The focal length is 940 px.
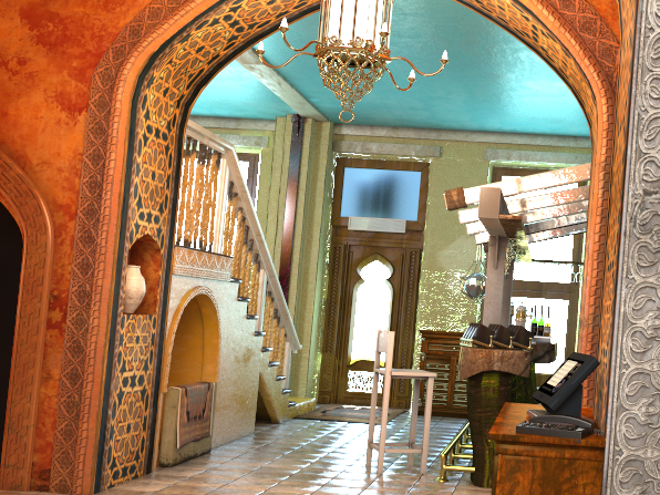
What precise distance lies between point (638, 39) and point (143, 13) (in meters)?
4.85

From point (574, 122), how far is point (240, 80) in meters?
4.69

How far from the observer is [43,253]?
7629 millimetres

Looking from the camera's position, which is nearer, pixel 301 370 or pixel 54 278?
pixel 54 278

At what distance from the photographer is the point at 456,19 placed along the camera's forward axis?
9.36m

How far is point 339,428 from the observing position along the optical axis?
1220 centimetres

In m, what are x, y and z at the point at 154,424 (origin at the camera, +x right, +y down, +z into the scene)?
(-1.45, 1.53, 8.49)

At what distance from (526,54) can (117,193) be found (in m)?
4.91

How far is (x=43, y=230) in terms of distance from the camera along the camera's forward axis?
300 inches

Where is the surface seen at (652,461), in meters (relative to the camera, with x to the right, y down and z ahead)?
(1.22, 0.81, 3.40)

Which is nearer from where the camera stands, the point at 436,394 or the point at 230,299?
the point at 230,299

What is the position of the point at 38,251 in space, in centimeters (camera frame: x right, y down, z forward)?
(-214, 4, 764)

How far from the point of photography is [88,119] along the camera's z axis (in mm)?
7661

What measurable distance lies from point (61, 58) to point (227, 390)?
401cm

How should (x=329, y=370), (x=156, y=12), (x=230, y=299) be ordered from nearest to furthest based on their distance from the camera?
1. (x=156, y=12)
2. (x=230, y=299)
3. (x=329, y=370)

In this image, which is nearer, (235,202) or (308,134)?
(235,202)

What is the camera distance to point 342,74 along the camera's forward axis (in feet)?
20.2

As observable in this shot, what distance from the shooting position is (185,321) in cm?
992

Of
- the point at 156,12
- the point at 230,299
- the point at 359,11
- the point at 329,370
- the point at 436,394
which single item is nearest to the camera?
the point at 359,11

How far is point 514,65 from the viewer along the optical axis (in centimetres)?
1079

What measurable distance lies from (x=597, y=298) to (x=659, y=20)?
3.37 m

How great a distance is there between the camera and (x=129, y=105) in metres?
7.64

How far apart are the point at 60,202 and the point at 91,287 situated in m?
0.71
